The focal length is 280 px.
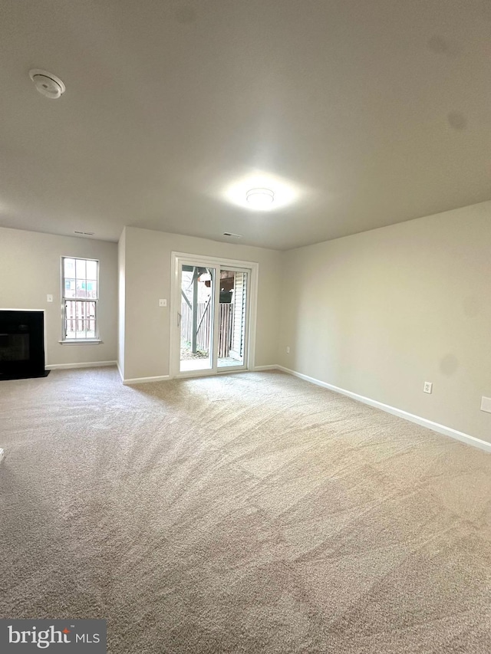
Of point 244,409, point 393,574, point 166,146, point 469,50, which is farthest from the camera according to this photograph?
point 244,409

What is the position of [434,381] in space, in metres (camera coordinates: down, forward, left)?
(0.61, 3.17, -2.12)

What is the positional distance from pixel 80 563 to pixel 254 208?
10.4 feet

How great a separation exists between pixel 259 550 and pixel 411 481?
1386mm

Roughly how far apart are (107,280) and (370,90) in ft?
16.9

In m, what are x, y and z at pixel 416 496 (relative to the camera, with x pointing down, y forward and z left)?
(1.22, 2.04, -1.23)

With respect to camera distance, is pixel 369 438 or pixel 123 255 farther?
pixel 123 255

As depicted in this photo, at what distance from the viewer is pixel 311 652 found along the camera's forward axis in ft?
3.58

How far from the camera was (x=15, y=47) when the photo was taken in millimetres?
1231

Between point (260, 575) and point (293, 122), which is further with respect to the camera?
point (293, 122)

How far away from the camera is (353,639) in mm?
1137

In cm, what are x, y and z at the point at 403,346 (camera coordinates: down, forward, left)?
(24, 348, -194)

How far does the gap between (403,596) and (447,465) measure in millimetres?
1548

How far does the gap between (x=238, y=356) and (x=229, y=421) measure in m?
2.51

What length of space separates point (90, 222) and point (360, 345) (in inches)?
166

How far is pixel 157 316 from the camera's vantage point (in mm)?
4508

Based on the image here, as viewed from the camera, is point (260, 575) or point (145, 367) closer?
point (260, 575)

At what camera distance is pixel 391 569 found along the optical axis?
1462 millimetres

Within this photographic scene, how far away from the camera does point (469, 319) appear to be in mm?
2883

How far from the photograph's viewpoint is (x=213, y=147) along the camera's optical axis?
1.96 meters

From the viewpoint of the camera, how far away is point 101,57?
1.27m

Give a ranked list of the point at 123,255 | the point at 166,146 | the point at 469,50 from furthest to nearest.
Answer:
the point at 123,255, the point at 166,146, the point at 469,50

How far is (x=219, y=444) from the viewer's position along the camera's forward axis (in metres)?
2.65
